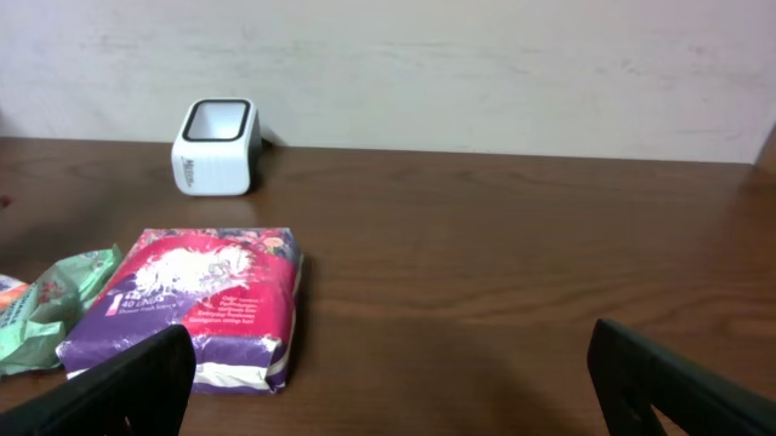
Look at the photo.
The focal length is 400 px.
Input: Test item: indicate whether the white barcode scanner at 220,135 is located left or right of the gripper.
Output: left
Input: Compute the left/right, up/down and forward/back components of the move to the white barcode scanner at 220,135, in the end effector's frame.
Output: left: 200 mm / down: 36 mm / forward: 396 mm
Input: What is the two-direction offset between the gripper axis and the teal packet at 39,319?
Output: left: 223 mm / down: 93 mm
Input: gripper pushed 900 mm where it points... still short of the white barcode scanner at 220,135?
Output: no
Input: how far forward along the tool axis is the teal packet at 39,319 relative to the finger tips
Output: 127 mm
